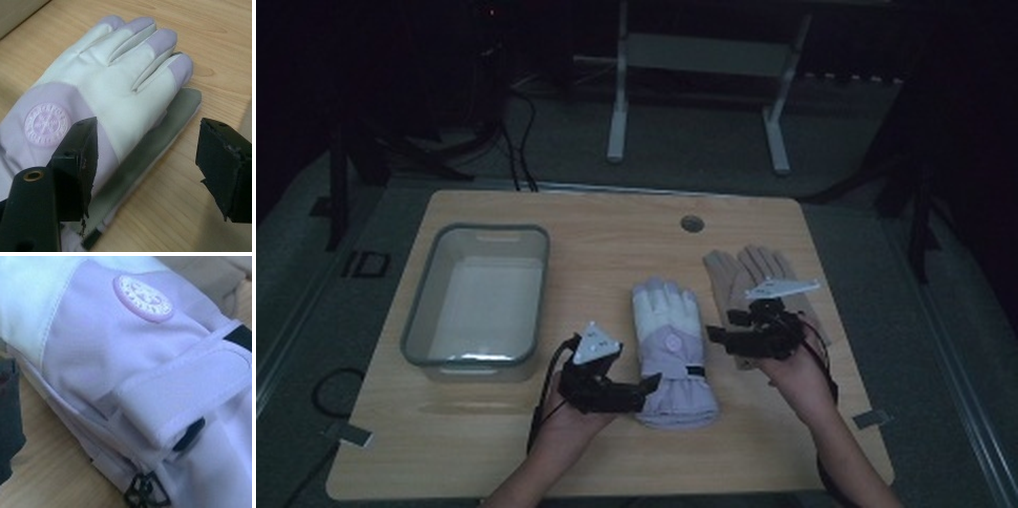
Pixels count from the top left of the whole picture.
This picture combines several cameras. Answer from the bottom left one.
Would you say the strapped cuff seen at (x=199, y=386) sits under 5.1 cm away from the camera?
no
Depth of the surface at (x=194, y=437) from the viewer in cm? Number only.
13.7
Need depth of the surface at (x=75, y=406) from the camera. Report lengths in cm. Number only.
14.6
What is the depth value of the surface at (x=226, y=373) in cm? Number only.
13.6
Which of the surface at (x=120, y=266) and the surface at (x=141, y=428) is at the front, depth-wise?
surface at (x=141, y=428)
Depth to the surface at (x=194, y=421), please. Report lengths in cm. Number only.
12.5
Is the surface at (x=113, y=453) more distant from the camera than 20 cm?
no
